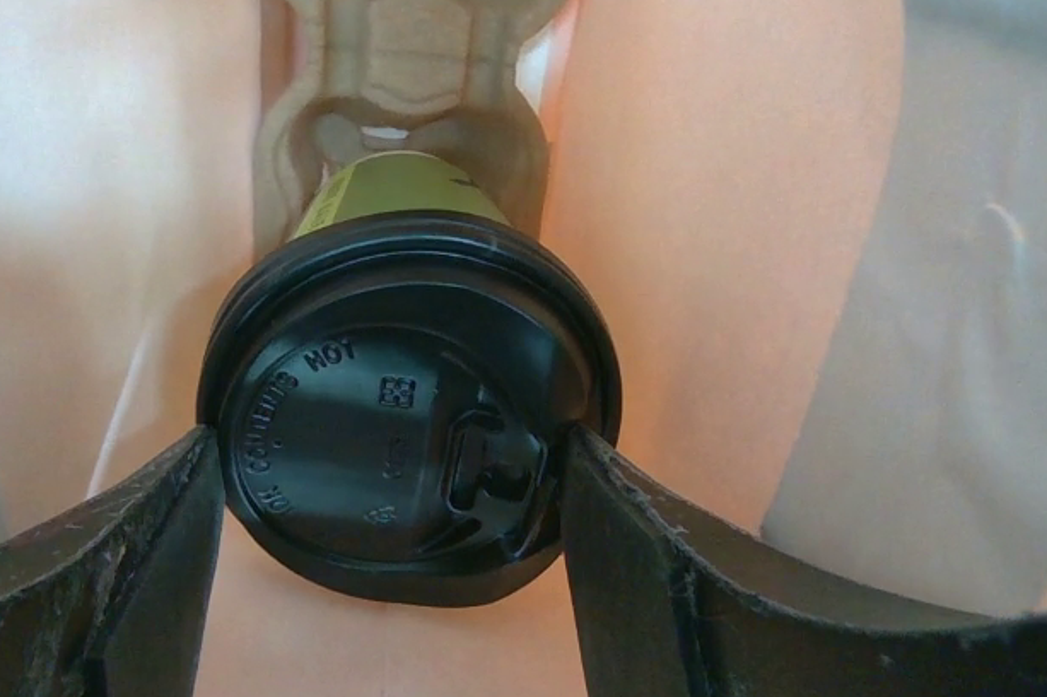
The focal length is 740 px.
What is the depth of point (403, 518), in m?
0.15
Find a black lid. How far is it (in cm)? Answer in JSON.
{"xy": [412, 357], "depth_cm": 13.4}
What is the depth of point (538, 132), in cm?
23.1
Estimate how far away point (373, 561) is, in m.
0.15
